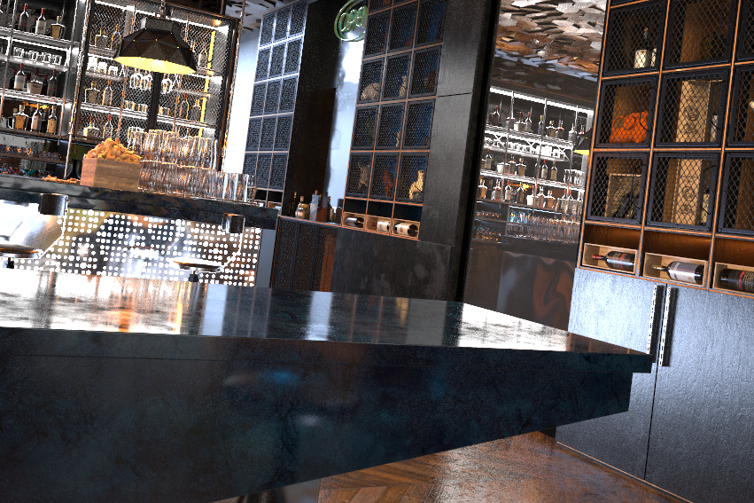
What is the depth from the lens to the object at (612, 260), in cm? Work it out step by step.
Opposite edges: (582, 255), (636, 262)
Real size across the line of sight ≈ 31.4 cm
Apparent size = √((636 − 582)² + (262 − 255)²) = 54 px
Focal length ≈ 790 px
Distance from the camera = focal length × real size ÷ apparent size = 790 × 31.4 ÷ 54 = 459.4 cm
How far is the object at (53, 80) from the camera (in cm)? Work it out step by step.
Opposite edges: (53, 68), (51, 97)
Real size across the line of sight ≈ 28.7 cm
Apparent size = √((53 − 51)² + (97 − 68)²) = 29 px
Distance from the camera = focal length × real size ÷ apparent size = 790 × 28.7 ÷ 29 = 781.8 cm
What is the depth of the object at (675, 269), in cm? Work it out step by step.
Opposite edges: (644, 265), (705, 274)
Real size across the line of sight ≈ 32.9 cm
Apparent size = √((705 − 644)² + (274 − 265)²) = 62 px
Distance from the camera = focal length × real size ÷ apparent size = 790 × 32.9 ÷ 62 = 419.2 cm
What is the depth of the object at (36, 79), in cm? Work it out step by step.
Opposite edges: (37, 68), (31, 94)
Real size across the line of sight ≈ 26.2 cm
Apparent size = √((37 − 31)² + (94 − 68)²) = 27 px
Distance from the camera = focal length × real size ÷ apparent size = 790 × 26.2 ÷ 27 = 766.6 cm
